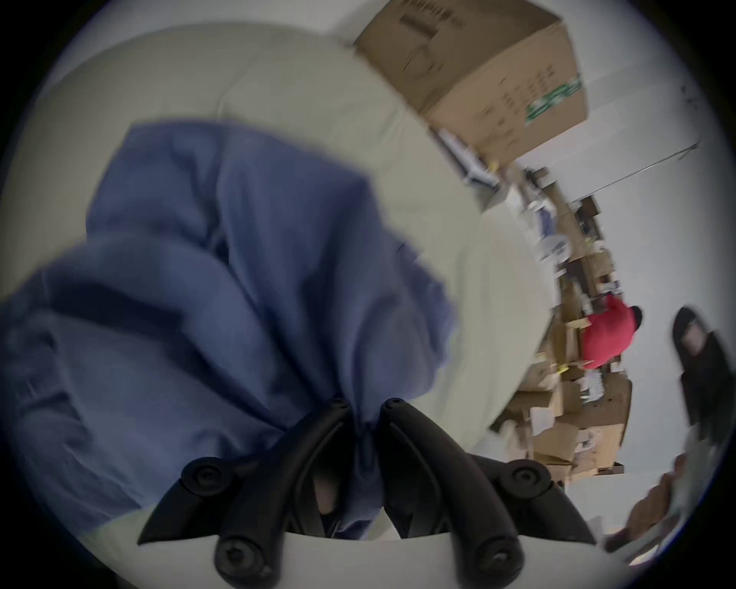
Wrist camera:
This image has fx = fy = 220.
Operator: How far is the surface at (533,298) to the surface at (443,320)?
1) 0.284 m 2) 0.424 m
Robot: 2
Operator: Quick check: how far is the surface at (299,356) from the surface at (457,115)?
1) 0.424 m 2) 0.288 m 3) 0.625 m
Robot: 3
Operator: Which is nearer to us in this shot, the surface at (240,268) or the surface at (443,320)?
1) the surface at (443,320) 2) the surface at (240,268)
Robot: 2
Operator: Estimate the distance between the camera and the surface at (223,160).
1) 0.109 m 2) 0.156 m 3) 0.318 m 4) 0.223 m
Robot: 1
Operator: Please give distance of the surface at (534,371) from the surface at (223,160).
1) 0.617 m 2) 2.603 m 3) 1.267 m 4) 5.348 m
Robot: 3
